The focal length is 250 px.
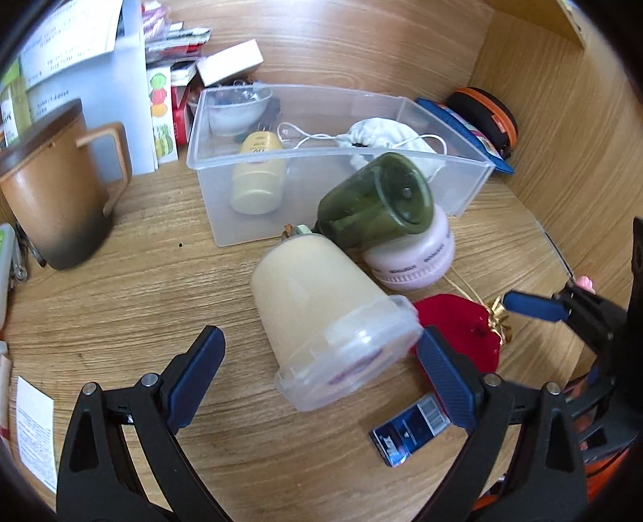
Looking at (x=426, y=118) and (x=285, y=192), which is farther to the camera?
(x=426, y=118)

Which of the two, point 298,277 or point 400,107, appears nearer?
point 298,277

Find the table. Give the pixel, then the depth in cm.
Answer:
(161, 281), 14.2 cm

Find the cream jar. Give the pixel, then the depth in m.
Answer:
(322, 317), 0.083 m

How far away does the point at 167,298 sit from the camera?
13.6 centimetres

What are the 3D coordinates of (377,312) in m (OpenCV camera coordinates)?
(0.019, 0.018, 0.081)

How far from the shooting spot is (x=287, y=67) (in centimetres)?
27.8

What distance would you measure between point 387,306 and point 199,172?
110mm

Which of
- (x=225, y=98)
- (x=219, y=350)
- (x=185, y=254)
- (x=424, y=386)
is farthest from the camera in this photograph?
(x=225, y=98)

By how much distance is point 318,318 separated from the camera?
84mm

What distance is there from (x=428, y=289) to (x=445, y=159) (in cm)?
10.3

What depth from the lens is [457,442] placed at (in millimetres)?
107

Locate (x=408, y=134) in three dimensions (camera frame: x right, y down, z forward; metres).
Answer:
(0.094, -0.134, 0.228)

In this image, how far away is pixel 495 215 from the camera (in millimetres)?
278

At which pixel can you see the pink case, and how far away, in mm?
(414,257), 131 mm

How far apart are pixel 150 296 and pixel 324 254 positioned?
120mm

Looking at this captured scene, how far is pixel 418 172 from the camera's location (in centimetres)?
11.3

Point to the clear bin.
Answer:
[322, 161]

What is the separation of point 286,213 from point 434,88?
17.52 inches

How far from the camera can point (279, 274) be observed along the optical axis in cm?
10.5

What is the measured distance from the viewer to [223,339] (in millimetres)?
103
